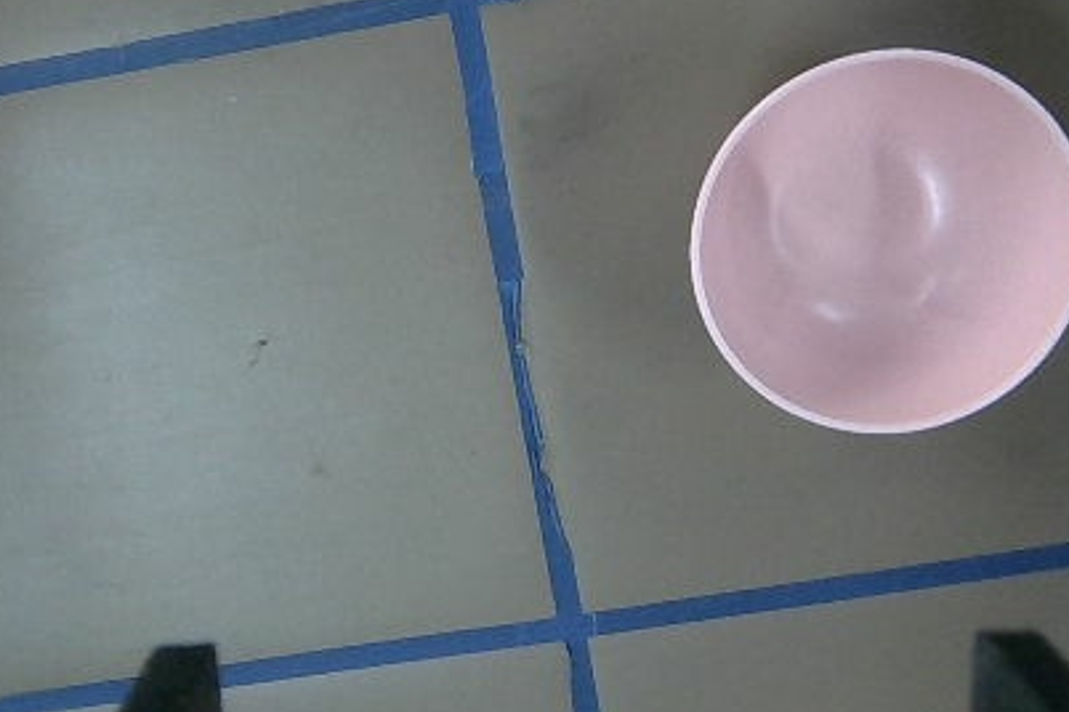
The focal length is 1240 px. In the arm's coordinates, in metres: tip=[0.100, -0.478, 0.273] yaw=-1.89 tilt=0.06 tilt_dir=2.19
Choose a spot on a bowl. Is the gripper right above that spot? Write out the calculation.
Bowl: at (892, 219)
Going straight down, the gripper lands at: (567, 264)
Gap right in the image ~ 0.110 m
Gap up in the image ~ 0.015 m
Image right, in the arm's axes = (cos(yaw), sin(yaw)) = (cos(-1.89), sin(-1.89)) = (-0.314, -0.949)
Image up, in the arm's axes = (-sin(yaw), cos(yaw)) = (0.949, -0.314)
Move = gap right * image right + gap up * image up = 0.110 * (-0.314, -0.949) + 0.015 * (0.949, -0.314) = (-0.020, -0.109) m
New position = tip + move = (0.100, -0.478) + (-0.020, -0.109) = (0.080, -0.587) m
Length of the move = sqrt((-0.020)**2 + (-0.109)**2) = 0.111 m
Lined up (within 0.02 m)? 0.111 >= 0.02, so no
